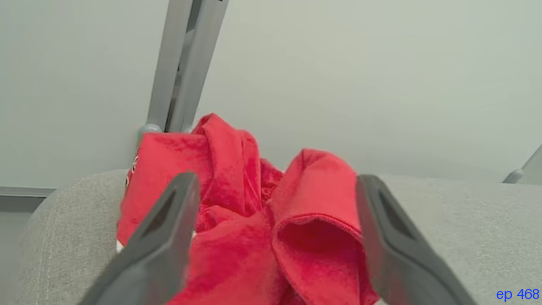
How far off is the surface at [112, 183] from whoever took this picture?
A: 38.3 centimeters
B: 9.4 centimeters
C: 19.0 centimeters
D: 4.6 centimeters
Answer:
A: 38.3 centimeters
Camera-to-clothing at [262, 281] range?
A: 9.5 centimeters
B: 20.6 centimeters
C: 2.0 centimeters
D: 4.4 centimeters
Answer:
B: 20.6 centimeters
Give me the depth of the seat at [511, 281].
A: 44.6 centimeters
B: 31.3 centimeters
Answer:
A: 44.6 centimeters
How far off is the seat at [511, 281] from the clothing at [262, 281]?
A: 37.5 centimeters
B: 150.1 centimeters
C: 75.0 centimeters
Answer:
A: 37.5 centimeters
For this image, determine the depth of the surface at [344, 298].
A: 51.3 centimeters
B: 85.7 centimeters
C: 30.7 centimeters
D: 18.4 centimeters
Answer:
D: 18.4 centimeters
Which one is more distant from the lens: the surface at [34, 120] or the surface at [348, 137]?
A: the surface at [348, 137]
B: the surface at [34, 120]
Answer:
A: the surface at [348, 137]
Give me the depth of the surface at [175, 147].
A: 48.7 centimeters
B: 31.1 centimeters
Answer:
B: 31.1 centimeters
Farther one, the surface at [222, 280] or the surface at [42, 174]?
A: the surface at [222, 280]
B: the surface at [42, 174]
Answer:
B: the surface at [42, 174]
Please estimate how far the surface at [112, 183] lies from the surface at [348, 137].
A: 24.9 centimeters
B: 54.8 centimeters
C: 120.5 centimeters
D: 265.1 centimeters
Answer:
B: 54.8 centimeters
